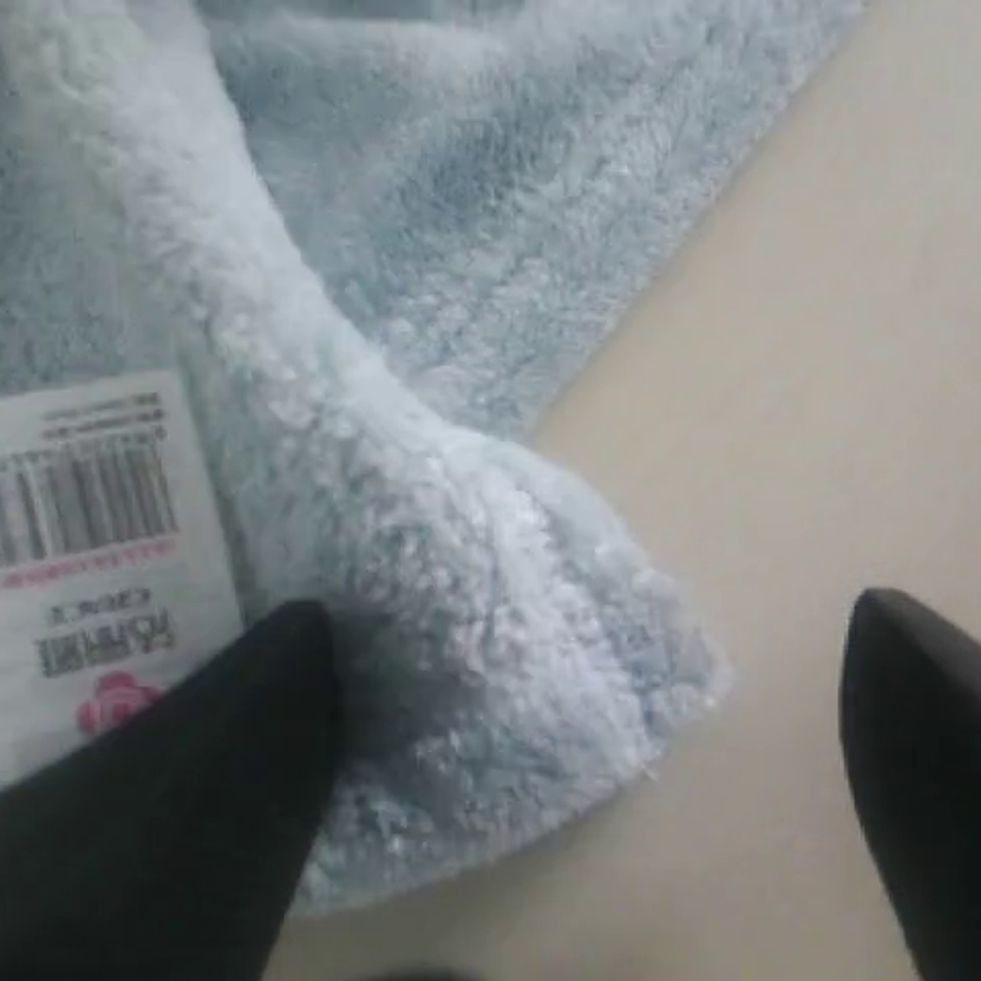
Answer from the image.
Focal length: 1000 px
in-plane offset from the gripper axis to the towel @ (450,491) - Left: 0.7 inches / up: 1.0 inches
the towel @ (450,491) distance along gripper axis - 0.3 inches
